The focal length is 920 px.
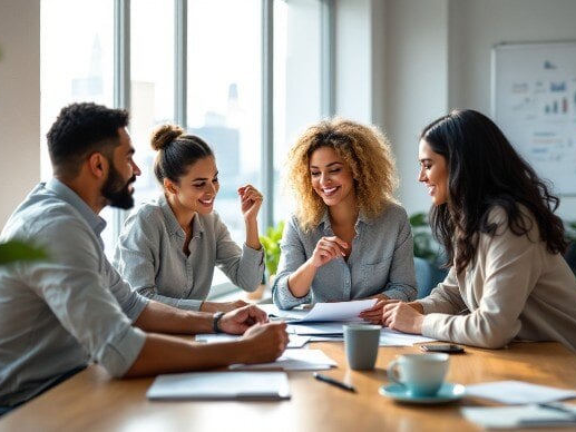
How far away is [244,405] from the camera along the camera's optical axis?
159 cm

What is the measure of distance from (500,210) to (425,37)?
13.2ft

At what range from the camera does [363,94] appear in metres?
5.90

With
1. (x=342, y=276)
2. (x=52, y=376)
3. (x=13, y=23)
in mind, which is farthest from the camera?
(x=342, y=276)

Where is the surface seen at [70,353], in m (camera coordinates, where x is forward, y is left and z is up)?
(2.08, 0.49, -0.31)

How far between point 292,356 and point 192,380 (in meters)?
0.33

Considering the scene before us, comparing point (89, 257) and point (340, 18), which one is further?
point (340, 18)

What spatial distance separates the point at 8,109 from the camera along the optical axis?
2508 millimetres

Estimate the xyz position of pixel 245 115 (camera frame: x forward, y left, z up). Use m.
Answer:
(4.91, 0.23, 0.54)

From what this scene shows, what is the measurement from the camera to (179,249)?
292 cm

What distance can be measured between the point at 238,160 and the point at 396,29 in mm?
1924

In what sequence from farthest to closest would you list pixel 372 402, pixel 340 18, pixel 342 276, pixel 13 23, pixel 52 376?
pixel 340 18, pixel 342 276, pixel 13 23, pixel 52 376, pixel 372 402

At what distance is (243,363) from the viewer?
191 cm

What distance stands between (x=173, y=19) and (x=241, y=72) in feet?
2.87

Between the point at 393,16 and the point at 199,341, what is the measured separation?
4.40 m

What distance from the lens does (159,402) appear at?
1609 mm

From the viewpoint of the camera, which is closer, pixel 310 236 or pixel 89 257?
pixel 89 257

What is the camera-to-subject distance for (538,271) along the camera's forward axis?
221 cm

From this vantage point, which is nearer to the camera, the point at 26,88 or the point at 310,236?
the point at 26,88

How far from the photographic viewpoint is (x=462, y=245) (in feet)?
7.68

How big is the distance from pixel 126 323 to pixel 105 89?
1.75m

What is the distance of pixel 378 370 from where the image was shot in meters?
1.90

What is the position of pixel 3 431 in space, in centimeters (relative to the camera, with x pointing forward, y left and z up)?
(144, 45, -34)
